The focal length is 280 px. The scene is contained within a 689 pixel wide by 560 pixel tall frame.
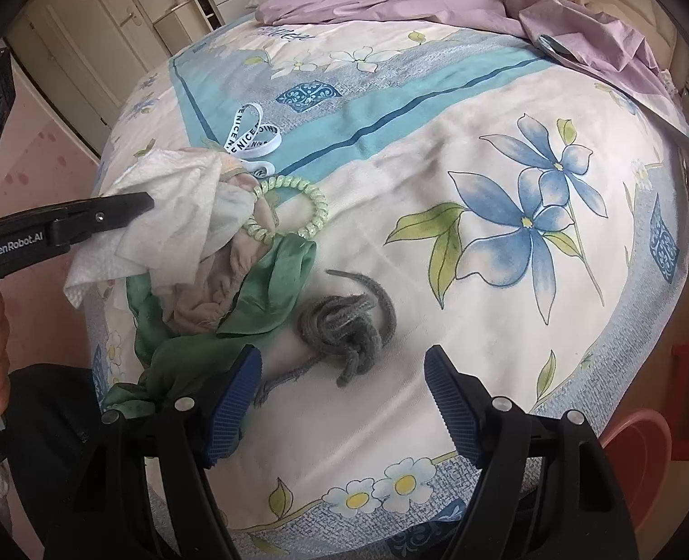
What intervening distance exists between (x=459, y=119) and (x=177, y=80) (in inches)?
31.64

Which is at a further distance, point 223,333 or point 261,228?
point 261,228

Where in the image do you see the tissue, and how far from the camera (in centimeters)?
[166,211], 12.1 centimeters

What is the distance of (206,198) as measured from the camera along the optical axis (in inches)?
5.30

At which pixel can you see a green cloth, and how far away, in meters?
[266, 293], 0.157 meters

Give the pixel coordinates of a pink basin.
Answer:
(641, 437)

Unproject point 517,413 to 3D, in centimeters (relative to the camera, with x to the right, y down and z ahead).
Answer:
(5.4, 4.1, 6.7)

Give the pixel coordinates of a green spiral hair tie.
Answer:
(315, 202)

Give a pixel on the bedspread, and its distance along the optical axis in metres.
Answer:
(505, 280), 0.146 metres

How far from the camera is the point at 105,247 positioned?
107 mm

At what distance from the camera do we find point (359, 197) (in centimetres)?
19.7

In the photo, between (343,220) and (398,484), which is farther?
(343,220)

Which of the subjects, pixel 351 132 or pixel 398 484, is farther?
pixel 351 132

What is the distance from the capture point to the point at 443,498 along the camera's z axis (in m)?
0.130

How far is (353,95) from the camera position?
0.915 feet

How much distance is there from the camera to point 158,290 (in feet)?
0.416

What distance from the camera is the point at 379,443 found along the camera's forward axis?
0.434 feet

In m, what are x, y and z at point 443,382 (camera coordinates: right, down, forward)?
(0.038, 0.039, 0.097)

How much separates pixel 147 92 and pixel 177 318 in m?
0.981

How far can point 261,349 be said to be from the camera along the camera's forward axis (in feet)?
0.511

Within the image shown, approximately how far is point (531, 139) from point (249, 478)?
0.342m

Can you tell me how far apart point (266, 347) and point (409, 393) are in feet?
0.278

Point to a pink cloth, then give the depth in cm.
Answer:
(208,297), 15.9 cm
